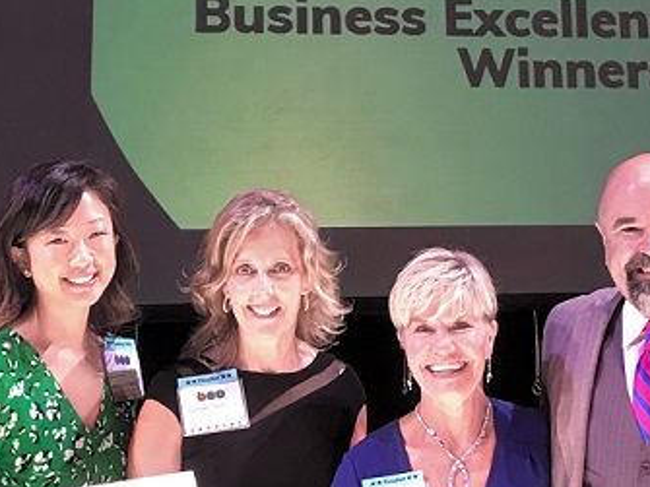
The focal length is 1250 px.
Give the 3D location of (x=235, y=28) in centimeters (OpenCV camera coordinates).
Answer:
(-23, -56, 325)

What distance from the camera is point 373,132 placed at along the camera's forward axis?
10.7ft

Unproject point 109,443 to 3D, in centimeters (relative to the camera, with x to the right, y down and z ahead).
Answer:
(-39, 36, 234)

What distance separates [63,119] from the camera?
3.17 m

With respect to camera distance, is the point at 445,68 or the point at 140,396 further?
the point at 445,68

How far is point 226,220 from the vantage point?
237 centimetres

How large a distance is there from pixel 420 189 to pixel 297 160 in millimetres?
327

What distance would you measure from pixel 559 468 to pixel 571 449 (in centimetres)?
5

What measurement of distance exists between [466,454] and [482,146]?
1.18m

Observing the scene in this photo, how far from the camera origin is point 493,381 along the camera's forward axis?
11.3ft

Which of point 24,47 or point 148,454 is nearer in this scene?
point 148,454

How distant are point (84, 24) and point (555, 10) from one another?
125 cm

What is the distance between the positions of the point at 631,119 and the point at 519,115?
31 cm

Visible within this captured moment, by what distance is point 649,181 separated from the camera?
7.86 ft

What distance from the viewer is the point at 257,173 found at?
323 centimetres

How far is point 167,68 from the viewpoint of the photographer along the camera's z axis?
126 inches

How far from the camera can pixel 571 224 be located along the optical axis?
129 inches

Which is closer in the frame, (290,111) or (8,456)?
(8,456)

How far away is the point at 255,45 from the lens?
10.7 feet

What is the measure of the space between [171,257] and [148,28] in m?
0.59

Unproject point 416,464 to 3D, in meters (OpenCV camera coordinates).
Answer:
(0.16, 0.39, 2.27)
